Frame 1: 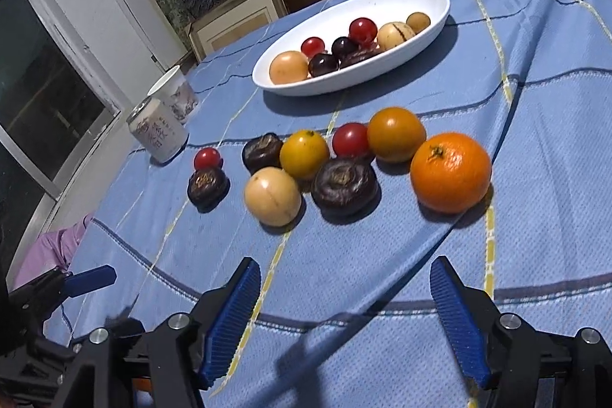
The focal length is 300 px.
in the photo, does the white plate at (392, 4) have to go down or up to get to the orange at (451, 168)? down
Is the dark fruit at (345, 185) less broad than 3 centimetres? No.
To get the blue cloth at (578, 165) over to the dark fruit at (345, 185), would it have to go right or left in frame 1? left
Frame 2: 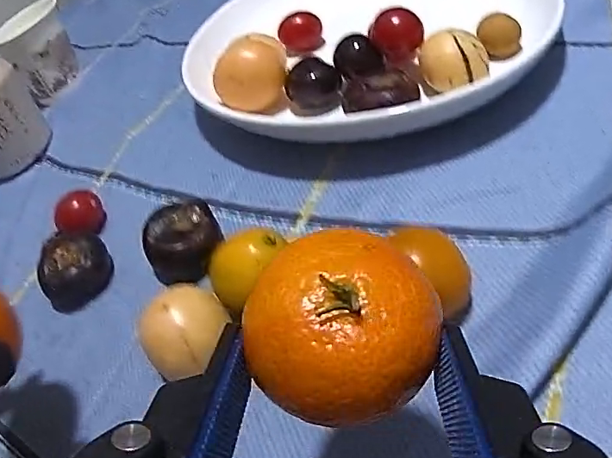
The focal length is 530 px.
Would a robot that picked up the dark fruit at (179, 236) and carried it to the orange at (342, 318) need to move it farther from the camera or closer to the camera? closer
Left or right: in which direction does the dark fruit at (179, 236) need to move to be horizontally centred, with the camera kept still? right
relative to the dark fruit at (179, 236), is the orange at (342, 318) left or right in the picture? right
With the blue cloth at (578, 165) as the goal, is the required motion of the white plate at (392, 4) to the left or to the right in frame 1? right
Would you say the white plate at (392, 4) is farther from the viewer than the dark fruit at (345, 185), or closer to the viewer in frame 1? farther
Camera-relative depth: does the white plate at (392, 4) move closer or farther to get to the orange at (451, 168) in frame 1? closer
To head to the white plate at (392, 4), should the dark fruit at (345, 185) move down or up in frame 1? up
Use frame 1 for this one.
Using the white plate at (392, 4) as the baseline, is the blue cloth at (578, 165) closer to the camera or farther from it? closer
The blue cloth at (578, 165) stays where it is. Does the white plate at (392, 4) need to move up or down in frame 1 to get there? down
